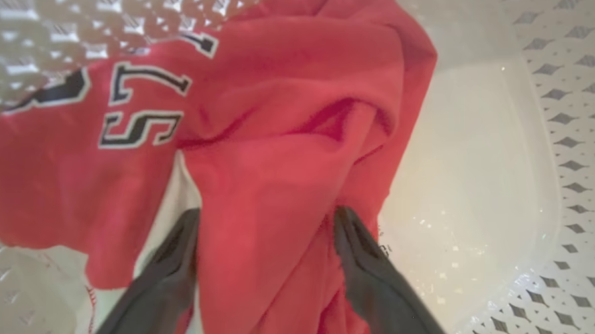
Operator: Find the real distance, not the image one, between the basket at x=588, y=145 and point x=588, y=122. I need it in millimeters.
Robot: 11 mm
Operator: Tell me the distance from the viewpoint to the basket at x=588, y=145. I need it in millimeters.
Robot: 134 mm
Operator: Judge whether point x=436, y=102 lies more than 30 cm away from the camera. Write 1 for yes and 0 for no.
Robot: 0
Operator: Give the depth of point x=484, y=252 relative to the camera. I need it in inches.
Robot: 7.3 in
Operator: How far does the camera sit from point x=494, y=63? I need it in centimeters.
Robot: 14.6 cm
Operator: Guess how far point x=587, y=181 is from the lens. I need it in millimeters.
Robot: 141 mm
